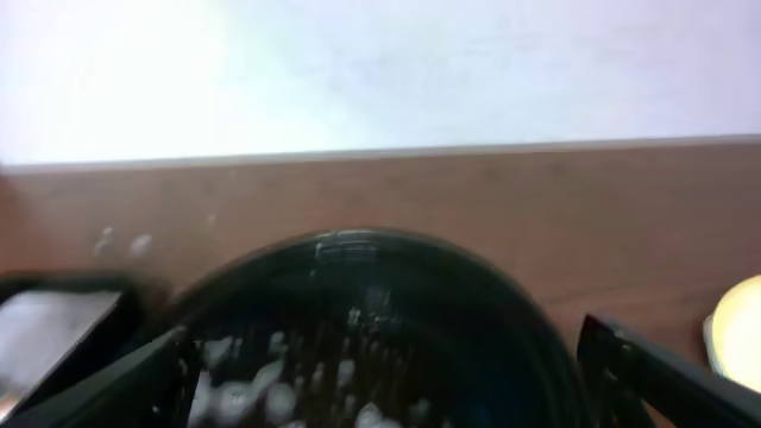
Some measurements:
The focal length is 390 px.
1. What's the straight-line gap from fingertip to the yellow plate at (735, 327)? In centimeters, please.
32.3 centimeters
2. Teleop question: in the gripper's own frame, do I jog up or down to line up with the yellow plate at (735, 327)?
down
